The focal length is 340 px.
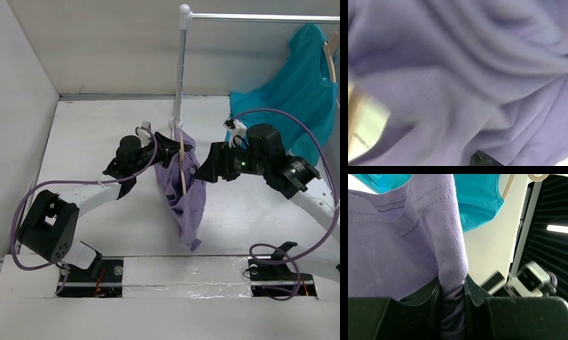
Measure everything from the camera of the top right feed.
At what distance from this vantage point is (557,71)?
0.239m

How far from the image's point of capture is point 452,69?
183 millimetres

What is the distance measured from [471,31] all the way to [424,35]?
0.088 feet

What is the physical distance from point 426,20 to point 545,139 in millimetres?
221

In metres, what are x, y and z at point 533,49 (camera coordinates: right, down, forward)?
(0.043, -0.019, 0.209)

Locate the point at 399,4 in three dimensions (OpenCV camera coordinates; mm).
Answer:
(-26, -34, 149)

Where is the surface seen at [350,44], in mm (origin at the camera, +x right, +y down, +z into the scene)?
(-47, -17, 145)

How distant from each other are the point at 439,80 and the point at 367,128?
0.347 metres

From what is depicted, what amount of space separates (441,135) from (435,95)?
30 millimetres

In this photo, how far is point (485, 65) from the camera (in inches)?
7.78

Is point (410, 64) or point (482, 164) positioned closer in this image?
point (482, 164)

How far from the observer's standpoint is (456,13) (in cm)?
16.7

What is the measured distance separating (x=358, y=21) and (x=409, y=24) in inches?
0.96

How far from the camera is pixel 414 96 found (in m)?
0.169

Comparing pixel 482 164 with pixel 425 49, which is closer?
pixel 482 164

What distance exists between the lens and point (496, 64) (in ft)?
0.653

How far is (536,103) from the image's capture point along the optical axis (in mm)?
305

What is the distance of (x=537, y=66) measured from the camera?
0.220 metres

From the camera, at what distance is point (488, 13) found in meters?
0.176

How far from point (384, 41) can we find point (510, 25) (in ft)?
0.240
